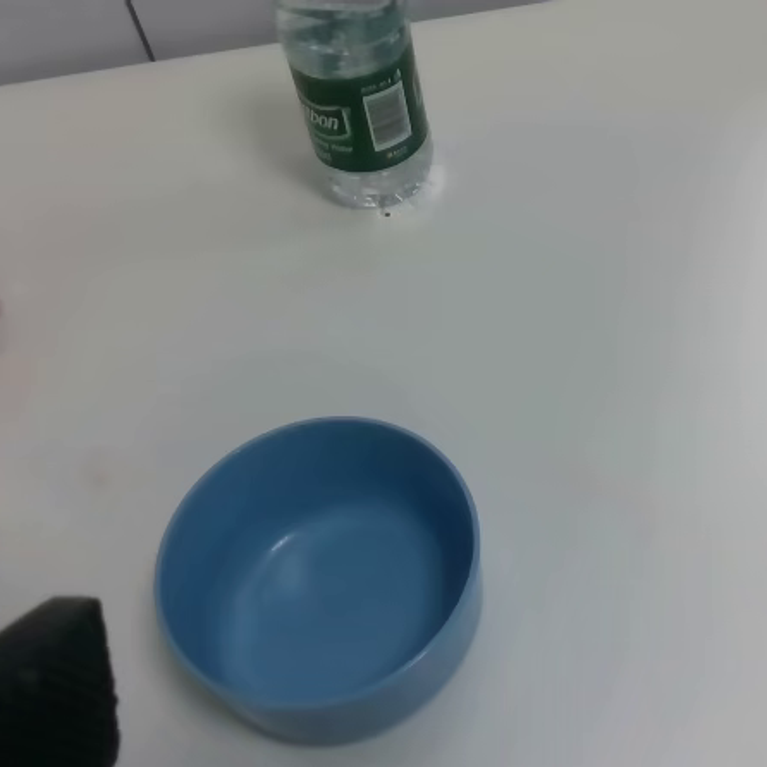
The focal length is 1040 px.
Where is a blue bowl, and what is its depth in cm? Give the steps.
Position in the image: (320, 592)
Edge pixels: (216, 464), (439, 686)
Size in pixels = √((439 - 216)² + (686 - 464)²) = 315 px
Physical size ≈ 11.4 cm
Depth = focal length × physical size / size in pixels = 1040 × 11.4 / 315 = 37.6 cm
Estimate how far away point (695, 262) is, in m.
0.50
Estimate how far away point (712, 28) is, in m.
0.61
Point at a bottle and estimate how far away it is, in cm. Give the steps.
Position in the image: (346, 47)
Edge pixels: (304, 109), (419, 87)
Size in pixels = √((419 - 304)² + (109 - 87)²) = 117 px
Physical size ≈ 5.5 cm
Depth = focal length × physical size / size in pixels = 1040 × 5.5 / 117 = 48.9 cm
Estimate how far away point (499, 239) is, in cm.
52.1
